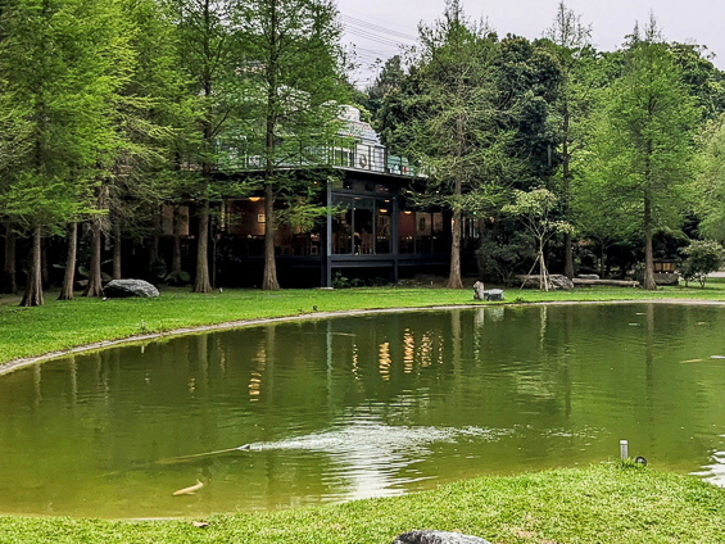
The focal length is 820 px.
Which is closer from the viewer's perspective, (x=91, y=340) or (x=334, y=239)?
(x=91, y=340)

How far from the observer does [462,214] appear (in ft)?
117

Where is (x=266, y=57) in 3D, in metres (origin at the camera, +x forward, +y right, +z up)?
(29.28, -3.42, 7.73)

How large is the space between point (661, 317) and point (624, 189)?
1183 centimetres

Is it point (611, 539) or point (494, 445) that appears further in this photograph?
point (494, 445)

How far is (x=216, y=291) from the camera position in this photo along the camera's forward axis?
28.5 metres

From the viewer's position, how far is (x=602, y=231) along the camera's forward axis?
3273cm

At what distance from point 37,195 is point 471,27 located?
20.0 meters

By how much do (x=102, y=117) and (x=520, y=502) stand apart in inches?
681

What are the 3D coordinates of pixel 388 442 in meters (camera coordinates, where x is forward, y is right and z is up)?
(8.56, 0.28, -1.76)

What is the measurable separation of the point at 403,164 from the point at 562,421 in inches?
1031

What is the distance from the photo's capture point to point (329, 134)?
2932 cm

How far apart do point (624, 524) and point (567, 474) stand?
137cm

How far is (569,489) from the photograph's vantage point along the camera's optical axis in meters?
6.20

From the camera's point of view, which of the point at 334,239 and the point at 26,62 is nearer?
the point at 26,62

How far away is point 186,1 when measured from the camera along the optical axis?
28981 millimetres

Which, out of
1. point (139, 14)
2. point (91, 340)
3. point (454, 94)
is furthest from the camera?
point (454, 94)

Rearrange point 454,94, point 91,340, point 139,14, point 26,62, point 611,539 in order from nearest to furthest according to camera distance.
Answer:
point 611,539
point 91,340
point 26,62
point 139,14
point 454,94

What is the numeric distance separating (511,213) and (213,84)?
11925 mm

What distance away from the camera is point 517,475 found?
277 inches

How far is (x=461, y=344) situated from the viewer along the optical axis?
1609 cm

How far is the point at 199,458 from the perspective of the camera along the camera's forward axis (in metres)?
8.08

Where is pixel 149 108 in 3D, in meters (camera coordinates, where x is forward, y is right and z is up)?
(26.26, -6.72, 5.22)
